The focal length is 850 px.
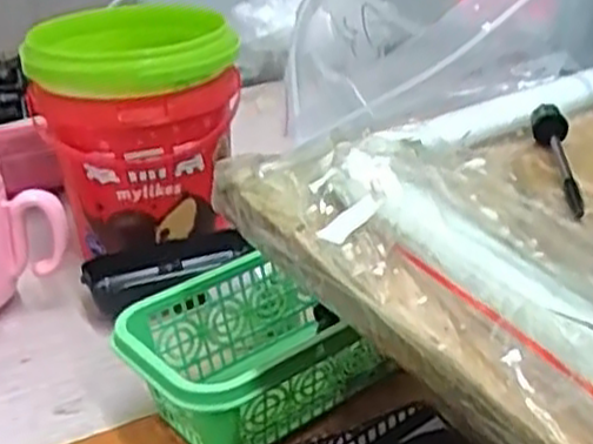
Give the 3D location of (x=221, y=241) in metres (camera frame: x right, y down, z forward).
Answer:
(-0.049, 0.013, 0.563)

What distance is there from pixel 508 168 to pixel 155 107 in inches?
9.53

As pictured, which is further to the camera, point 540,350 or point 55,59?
point 55,59

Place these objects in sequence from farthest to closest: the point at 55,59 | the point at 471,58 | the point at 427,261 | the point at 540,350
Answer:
the point at 55,59 → the point at 471,58 → the point at 427,261 → the point at 540,350

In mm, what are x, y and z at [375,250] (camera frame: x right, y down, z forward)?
(28, 10, 299)

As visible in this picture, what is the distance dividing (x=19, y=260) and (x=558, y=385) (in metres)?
0.384

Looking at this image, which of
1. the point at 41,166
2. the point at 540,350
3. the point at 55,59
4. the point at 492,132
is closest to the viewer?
the point at 540,350

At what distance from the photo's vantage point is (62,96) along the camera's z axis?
0.522 meters

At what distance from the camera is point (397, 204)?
0.308 meters

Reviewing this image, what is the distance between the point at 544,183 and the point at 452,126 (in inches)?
2.00

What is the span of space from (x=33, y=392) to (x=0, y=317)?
0.280 ft

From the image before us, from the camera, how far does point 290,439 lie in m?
0.406

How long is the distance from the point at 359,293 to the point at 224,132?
11.49 inches

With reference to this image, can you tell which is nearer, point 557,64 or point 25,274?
point 557,64

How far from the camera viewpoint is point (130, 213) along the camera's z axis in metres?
0.550

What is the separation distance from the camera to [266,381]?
381 mm

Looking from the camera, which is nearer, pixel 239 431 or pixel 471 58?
pixel 239 431

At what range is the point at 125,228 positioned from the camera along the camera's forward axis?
0.561 metres

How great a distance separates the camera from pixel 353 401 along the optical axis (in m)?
0.433

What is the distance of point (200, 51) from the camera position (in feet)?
1.685

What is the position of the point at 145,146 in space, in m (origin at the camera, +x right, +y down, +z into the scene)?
(-0.093, -0.047, 0.530)

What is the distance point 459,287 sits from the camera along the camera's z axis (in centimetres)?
26.3
